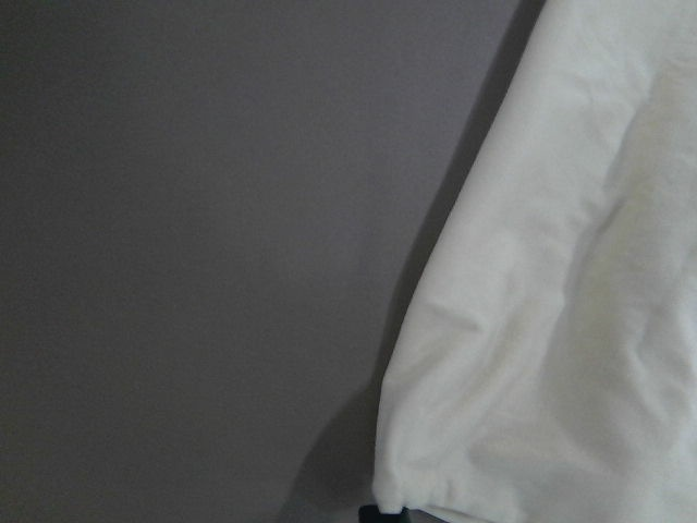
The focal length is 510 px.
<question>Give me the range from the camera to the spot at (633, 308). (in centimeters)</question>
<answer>18.7 cm</answer>
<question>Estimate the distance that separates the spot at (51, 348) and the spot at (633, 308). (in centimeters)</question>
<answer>19.5 cm</answer>
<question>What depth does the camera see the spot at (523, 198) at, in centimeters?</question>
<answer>18.5 cm</answer>
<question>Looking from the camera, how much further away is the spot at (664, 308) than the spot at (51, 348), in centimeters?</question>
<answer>4.3 cm</answer>
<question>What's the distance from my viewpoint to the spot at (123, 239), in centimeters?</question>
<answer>15.0 cm</answer>
